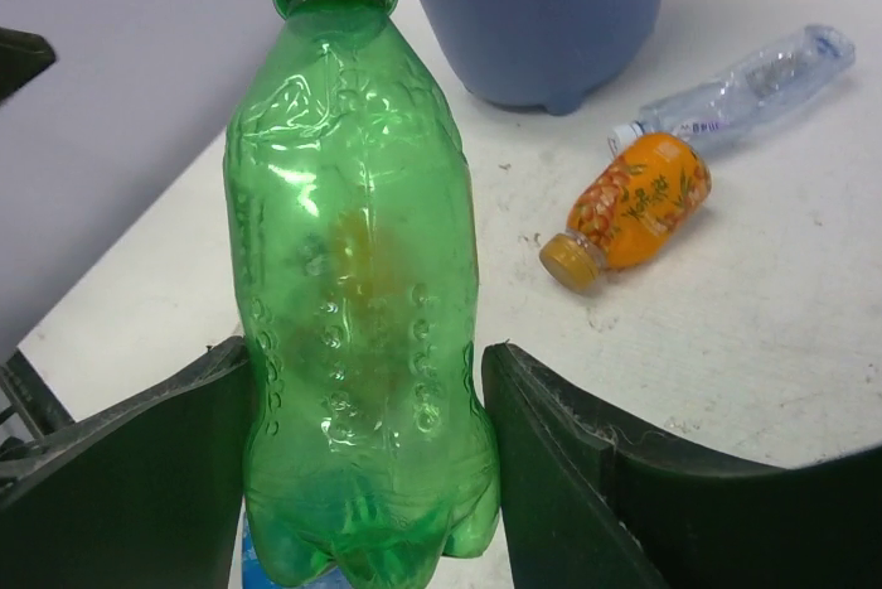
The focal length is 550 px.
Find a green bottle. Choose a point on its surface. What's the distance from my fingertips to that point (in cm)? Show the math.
Where the fingertips would meet: at (371, 353), depth ≈ 14.9 cm
Green bottle: at (357, 261), depth ≈ 10.8 cm
Forward = object depth - fingertip depth = 10.8 - 14.9 = -4.1 cm
Right of the fingertips ≈ -0.2 cm
Down from the fingertips ≈ -2.3 cm
Total distance = √(forward² + right² + down²) = √((-4.1)² + (-0.2)² + (-2.3)²) = 4.7 cm
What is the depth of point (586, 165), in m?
0.463
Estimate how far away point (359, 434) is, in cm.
10.9
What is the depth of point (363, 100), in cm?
11.3
